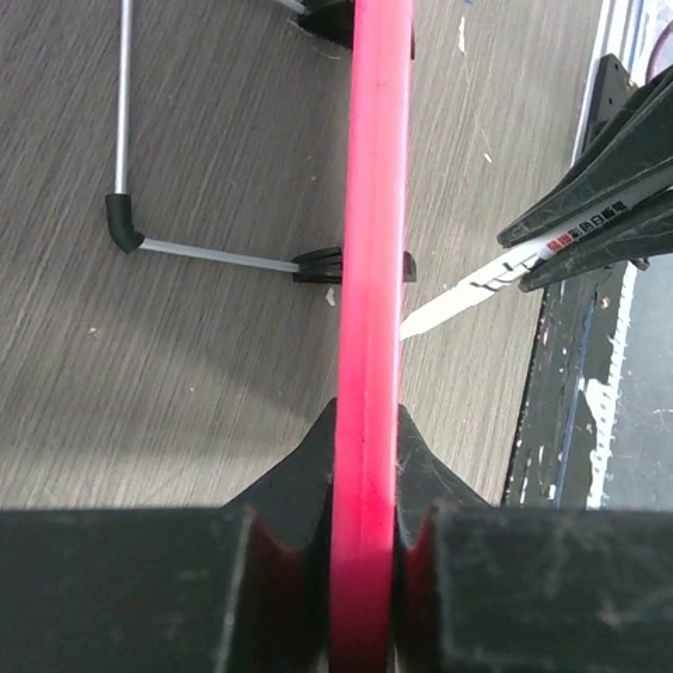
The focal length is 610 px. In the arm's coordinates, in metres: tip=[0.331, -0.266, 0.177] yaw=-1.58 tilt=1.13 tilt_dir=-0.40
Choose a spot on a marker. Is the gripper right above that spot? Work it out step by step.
Marker: at (477, 288)
Spot straight below the gripper: (141, 411)
Offset right in the picture ~ 0.070 m
Offset up in the picture ~ 0.044 m
Picture right, in the arm's axes = (cos(yaw), sin(yaw)) = (cos(-1.58), sin(-1.58)) = (-0.009, -1.000)
Picture up, in the arm's axes = (-sin(yaw), cos(yaw)) = (1.000, -0.009)
Move = offset right * picture right + offset up * picture up = 0.070 * (-0.009, -1.000) + 0.044 * (1.000, -0.009) = (0.043, -0.070) m
Goal = tip + move = (0.331, -0.266) + (0.043, -0.070) = (0.374, -0.336) m
Length of the move = sqrt(0.043**2 + (-0.070)**2) = 0.082 m
Lined up (within 0.02 m)? 0.082 >= 0.02, so no
